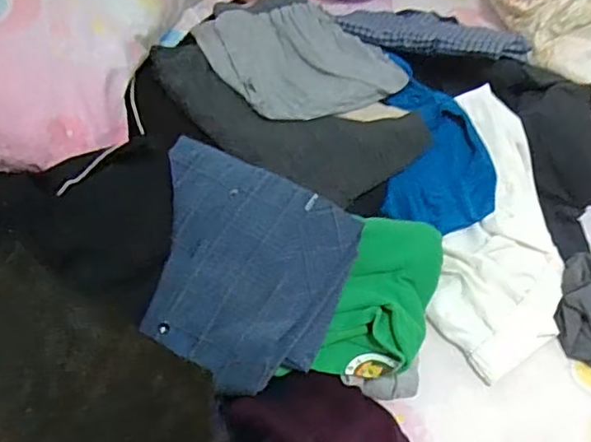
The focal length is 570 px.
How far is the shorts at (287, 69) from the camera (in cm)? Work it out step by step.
Opposite edges: (191, 32), (407, 81)
True span ≈ 29.7 cm
Span in the image = √((407 - 191)² + (81 - 32)²) = 221 px
Distance = focal length · true span / span in the image = 570 · 29.7 / 221 = 76.6 cm
